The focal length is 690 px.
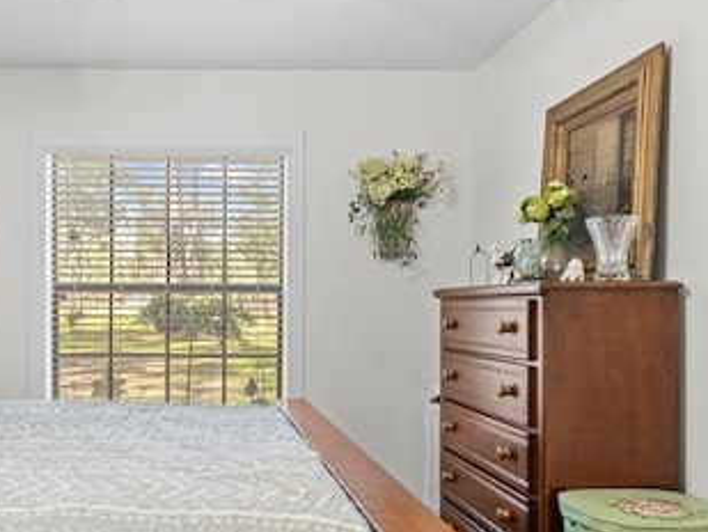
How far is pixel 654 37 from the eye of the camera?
8.76 ft

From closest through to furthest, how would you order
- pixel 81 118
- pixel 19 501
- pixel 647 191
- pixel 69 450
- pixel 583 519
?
pixel 19 501 → pixel 69 450 → pixel 583 519 → pixel 647 191 → pixel 81 118

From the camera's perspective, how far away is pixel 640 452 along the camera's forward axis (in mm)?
2324

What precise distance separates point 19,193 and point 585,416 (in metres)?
2.89

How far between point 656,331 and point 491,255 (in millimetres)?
1420

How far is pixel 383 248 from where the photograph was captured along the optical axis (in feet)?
12.7

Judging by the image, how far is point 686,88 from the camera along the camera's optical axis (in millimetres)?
2500

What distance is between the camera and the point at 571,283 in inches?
90.0

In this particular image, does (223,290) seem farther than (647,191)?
Yes

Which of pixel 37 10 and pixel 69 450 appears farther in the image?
pixel 37 10

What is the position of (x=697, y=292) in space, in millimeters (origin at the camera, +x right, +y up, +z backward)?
(998, -94, -2359)

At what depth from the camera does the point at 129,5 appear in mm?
2899

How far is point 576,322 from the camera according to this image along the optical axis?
2292mm

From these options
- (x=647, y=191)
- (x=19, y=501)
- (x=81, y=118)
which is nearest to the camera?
(x=19, y=501)

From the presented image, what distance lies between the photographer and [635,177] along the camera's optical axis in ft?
8.58

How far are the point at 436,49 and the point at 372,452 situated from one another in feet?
6.94

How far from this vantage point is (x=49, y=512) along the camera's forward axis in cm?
115

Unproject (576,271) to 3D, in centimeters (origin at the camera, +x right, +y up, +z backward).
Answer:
(70, -3, -249)

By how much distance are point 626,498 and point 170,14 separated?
252 centimetres

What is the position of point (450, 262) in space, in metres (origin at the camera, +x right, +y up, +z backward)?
(0.48, 0.00, -3.97)

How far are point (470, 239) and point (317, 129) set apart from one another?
1.02m

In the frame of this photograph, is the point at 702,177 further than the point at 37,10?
No

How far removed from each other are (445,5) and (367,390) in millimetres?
1921
